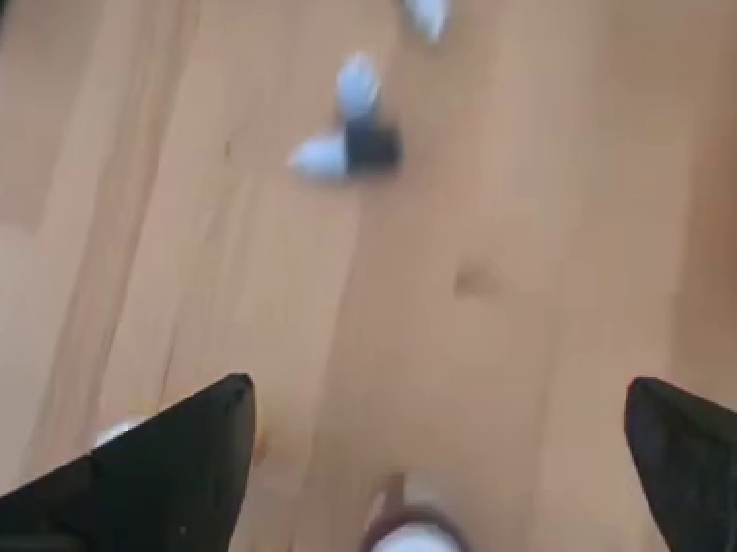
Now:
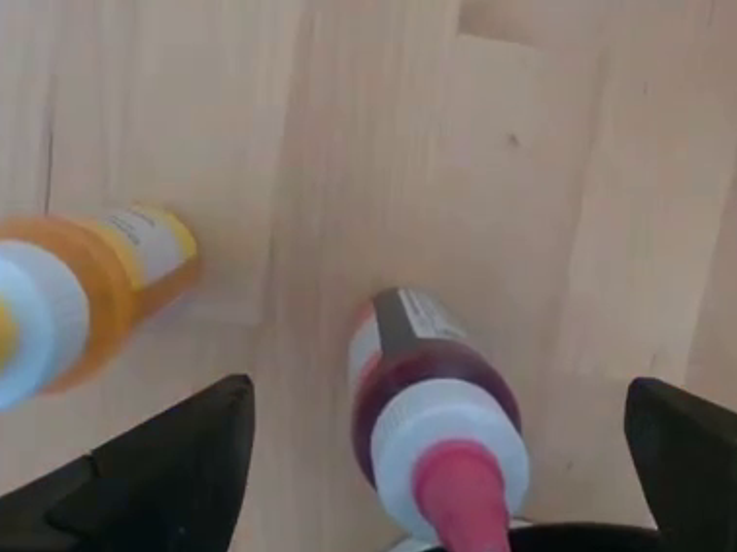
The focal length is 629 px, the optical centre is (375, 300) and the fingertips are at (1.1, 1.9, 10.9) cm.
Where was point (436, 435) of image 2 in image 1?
out of view
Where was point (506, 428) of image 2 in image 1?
out of view
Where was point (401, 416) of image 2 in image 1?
[388, 547]
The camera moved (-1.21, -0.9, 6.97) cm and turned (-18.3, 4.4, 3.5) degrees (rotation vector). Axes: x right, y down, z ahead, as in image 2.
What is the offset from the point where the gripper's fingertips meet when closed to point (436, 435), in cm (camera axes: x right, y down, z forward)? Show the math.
Match in image 1: out of view, so can't triangulate
Depth by eye ~ 10.1 cm
Right of the camera = (x - centre x) * depth / focal length = (436 - 375) * 10.1 / 629 = 1.0 cm
Down from the camera = (y - centre y) * depth / focal length = (435 - 300) * 10.1 / 629 = 2.2 cm
From the fingertips = (right, down, depth) - fingertips = (1.0, 2.2, 10.1) - (1.1, 1.9, 10.9) = (-0.1, 0.3, -0.8) cm
Would closing now pinch that exact spot? yes
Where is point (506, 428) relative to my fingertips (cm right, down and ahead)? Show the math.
Match in image 1: out of view, so can't triangulate
Depth by eye ~ 10.2 cm
Right of the camera = (x - centre x) * depth / focal length = (506 - 375) * 10.2 / 629 = 2.1 cm
Down from the camera = (y - centre y) * depth / focal length = (428 - 300) * 10.2 / 629 = 2.1 cm
From the fingertips = (right, down, depth) - fingertips = (2.1, 2.1, 10.2) - (1.1, 1.9, 10.9) = (1.0, 0.2, -0.7) cm
Would closing now pinch that exact spot? yes
